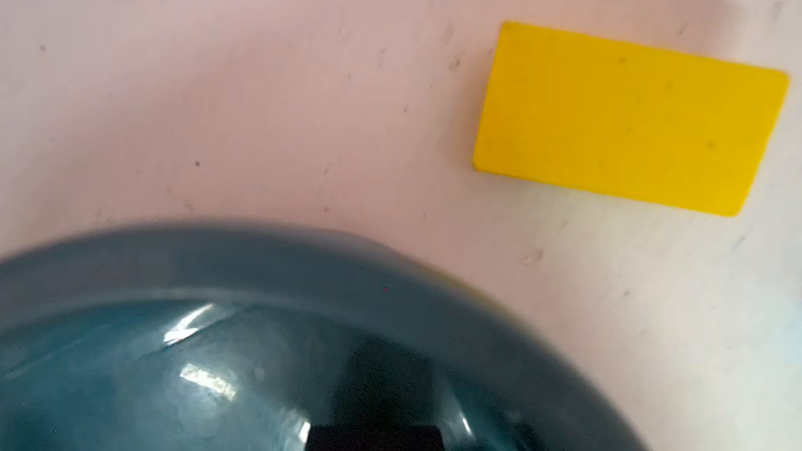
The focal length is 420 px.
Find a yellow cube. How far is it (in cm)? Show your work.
Position in the image: (604, 116)
Edge pixels: (486, 94), (765, 146)
Size in the image = √((765 − 486)² + (146 − 94)²) = 284 px
Physical size ≈ 5.3 cm
Distance from the camera = focal length × physical size ÷ size in the image = 420 × 5.3 ÷ 284 = 7.8 cm
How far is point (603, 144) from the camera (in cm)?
7.7
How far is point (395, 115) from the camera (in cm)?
9.0
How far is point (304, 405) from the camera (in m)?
0.11
